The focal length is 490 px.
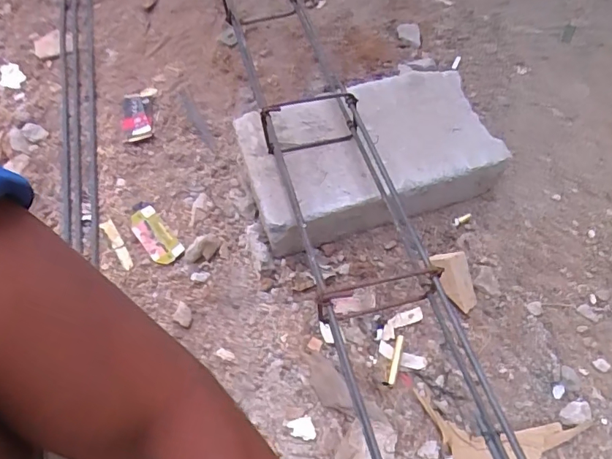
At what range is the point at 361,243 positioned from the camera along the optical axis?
0.629 meters

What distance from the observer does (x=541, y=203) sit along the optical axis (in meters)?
0.629

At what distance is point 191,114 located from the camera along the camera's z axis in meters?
0.774

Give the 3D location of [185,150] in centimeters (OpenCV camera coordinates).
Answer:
(-18.0, -11.8, 74.4)

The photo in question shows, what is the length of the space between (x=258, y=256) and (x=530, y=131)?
42.1 cm

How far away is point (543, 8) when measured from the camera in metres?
0.737

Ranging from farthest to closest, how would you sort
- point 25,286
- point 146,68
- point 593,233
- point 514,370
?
point 146,68 > point 593,233 > point 514,370 > point 25,286

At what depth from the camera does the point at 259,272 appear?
2.025 feet

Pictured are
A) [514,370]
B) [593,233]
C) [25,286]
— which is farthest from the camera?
[593,233]

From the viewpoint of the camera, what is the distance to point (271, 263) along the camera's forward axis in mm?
621

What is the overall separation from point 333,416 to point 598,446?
0.889 ft

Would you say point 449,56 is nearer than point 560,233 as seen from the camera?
No

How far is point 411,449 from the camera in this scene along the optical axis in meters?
0.500

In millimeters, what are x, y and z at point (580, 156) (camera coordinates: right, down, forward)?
(376, -101, 650)

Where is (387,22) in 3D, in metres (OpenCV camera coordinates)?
(0.132, -0.337, 0.789)

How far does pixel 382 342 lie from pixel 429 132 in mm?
267

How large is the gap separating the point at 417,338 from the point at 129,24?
76.3 centimetres

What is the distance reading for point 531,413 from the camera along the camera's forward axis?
1.665 ft

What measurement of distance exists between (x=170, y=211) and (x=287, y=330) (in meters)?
0.245

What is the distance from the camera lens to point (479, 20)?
0.754 metres

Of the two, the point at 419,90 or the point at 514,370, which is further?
the point at 419,90

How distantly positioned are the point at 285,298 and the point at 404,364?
0.533 ft

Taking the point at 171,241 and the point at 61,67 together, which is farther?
the point at 61,67
